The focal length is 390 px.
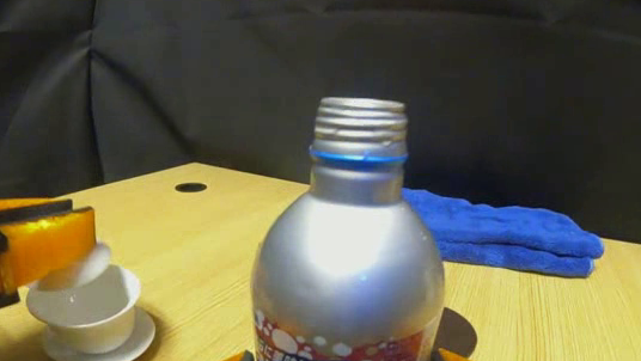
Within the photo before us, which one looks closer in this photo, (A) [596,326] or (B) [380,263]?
(B) [380,263]

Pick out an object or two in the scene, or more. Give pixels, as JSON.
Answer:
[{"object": "silver water bottle", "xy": [346, 303]}, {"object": "white teacup", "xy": [89, 312]}]

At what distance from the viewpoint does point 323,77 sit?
0.546 m

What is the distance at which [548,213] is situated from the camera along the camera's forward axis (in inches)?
17.31

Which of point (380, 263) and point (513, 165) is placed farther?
point (513, 165)

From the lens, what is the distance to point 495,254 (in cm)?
39.1

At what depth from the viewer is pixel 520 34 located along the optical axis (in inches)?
15.27

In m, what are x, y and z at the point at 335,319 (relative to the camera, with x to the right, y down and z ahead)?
(0.004, 0.041, 0.093)

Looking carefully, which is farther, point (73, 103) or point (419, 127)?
point (73, 103)

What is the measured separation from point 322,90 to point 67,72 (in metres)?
0.614

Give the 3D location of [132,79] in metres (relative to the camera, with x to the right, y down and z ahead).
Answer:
(-0.390, -0.238, 0.706)

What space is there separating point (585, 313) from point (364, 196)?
12.80 inches

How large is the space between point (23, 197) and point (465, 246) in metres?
1.018

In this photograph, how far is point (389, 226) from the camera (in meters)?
0.103

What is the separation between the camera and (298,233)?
4.12 inches

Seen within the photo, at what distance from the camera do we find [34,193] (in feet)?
2.595

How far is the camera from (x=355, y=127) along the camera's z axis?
9.8 centimetres

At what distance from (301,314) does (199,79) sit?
649mm
